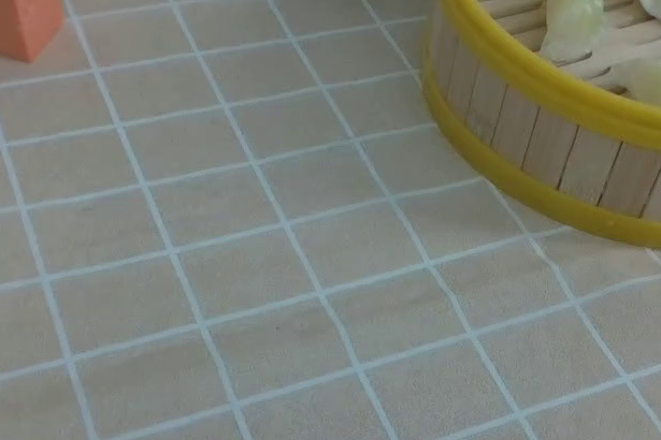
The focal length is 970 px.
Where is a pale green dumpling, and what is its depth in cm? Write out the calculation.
Position in the image: (574, 4)
Edge pixels: (546, 9), (603, 14)
Apparent size = sqrt((603 - 546)^2 + (14 - 9)^2) = 57 px
Physical size ≈ 2.6 cm
Depth = focal length * physical size / apparent size = 970 * 2.6 / 57 = 44.2 cm
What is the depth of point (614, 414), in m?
0.359
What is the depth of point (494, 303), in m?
0.386
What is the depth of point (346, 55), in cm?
47.6
